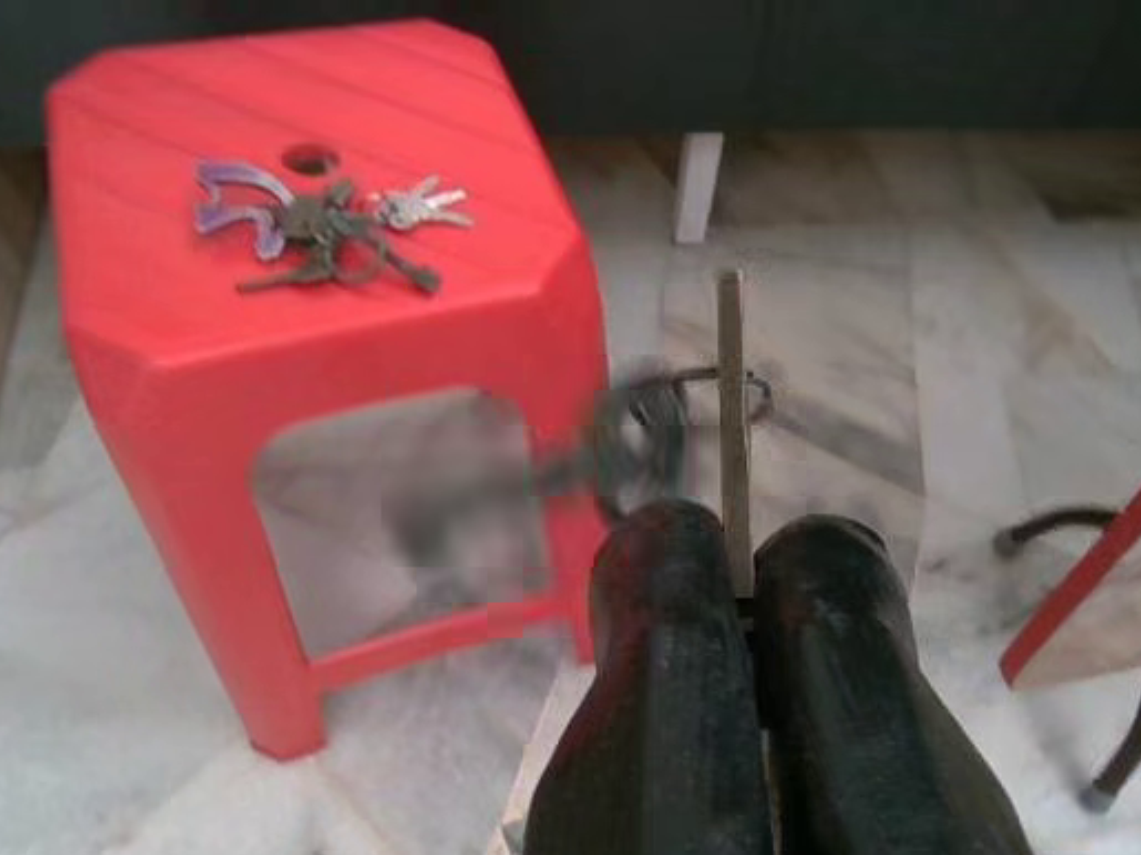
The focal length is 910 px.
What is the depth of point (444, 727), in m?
0.80
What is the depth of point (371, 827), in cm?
75.3
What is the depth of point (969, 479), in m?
1.01
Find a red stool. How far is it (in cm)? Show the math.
Position in the image: (193, 366)
Opposite edges: (104, 438), (593, 271)
Span in pixels = √((593 - 104)² + (438 - 271)²) = 517 px
Real span ≈ 27.0 cm
Distance from the camera = focal length × real span / span in pixels = 910 × 27.0 / 517 = 47.5 cm
